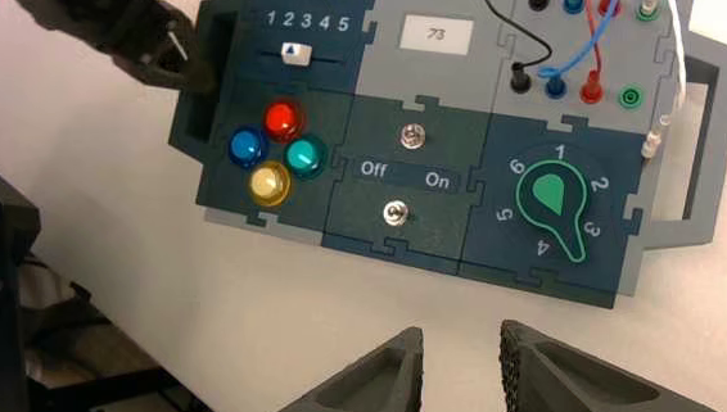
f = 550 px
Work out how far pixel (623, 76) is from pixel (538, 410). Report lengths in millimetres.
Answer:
It's about 286 mm.
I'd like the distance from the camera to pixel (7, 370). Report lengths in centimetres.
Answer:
Roughly 44.4 cm from the viewpoint.
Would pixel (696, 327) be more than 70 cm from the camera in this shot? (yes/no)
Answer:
No
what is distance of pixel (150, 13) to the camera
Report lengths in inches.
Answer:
Roughly 13.6 in.
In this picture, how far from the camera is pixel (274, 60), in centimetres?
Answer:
Close to 42.7 cm.
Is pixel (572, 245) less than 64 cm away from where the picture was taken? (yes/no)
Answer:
Yes
